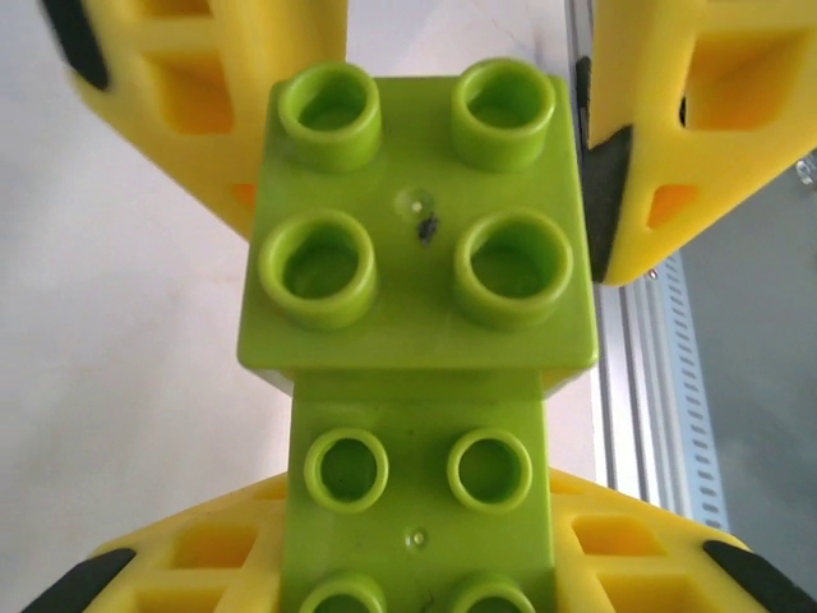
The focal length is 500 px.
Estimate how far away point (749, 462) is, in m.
0.392
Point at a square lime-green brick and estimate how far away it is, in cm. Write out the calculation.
Location: (415, 326)
Edges: (254, 231), (584, 231)
Size in the image = 584 - 254 = 330 px
Real size: about 3.4 cm
Distance from the camera = focal length * real size / size in the image = 500 * 3.4 / 330 = 5.2 cm
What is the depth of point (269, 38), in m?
0.063
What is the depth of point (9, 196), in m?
0.194
